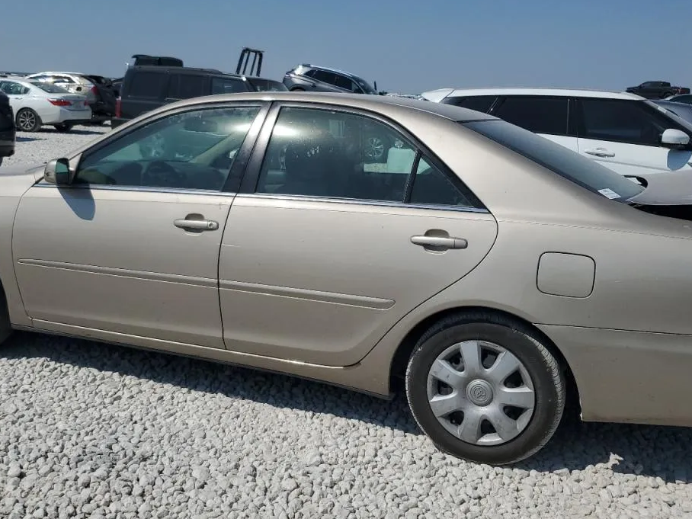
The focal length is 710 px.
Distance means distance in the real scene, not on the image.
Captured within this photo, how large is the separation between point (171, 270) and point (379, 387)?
116 centimetres

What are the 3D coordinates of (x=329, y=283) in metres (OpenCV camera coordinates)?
(-0.07, 0.11, 3.18)

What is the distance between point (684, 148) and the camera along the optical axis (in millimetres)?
7049

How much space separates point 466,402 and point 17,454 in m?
1.97

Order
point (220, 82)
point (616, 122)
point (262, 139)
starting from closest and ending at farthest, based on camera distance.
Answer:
point (262, 139)
point (616, 122)
point (220, 82)

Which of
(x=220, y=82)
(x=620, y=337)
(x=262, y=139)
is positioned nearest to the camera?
(x=620, y=337)

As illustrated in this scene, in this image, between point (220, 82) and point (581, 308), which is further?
point (220, 82)

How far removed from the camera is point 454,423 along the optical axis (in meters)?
3.19

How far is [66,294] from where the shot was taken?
3744mm

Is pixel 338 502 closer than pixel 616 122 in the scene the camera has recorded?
Yes

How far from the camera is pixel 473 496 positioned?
297cm

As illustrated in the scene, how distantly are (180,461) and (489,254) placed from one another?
161 centimetres

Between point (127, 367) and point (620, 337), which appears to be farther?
point (127, 367)

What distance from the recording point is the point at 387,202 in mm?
3182

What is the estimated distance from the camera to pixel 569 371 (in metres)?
3.05

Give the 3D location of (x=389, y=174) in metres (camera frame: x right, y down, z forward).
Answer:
(0.20, -0.40, 3.27)

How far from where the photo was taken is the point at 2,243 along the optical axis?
150 inches

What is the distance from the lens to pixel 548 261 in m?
2.89

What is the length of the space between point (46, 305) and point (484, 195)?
2.41 metres

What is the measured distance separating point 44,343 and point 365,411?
6.83 ft

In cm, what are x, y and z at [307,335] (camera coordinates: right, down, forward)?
(-18, 35, 332)

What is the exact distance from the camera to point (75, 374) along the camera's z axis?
3934mm

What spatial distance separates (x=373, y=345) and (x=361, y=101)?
1.19 metres
